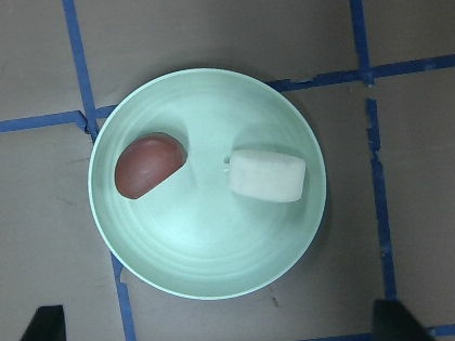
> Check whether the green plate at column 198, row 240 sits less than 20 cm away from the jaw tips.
No
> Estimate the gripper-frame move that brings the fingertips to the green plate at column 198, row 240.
0.6 cm to the right, then 6.9 cm down, then 28.8 cm forward
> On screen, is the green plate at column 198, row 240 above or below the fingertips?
Above
